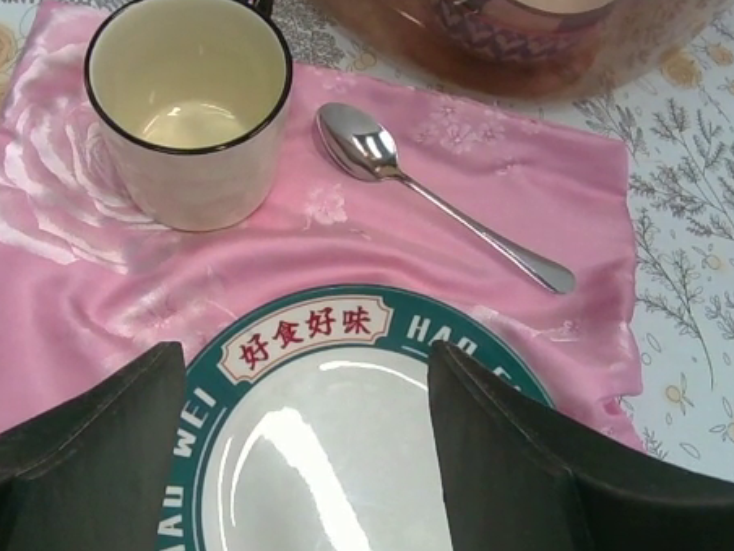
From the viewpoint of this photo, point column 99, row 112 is 10 inches away.
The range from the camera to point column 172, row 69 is 12 inches.
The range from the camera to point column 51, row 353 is 11 inches.
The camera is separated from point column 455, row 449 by 5 inches.
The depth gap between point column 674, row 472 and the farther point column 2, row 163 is 9 inches.
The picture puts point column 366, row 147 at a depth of 14 inches.
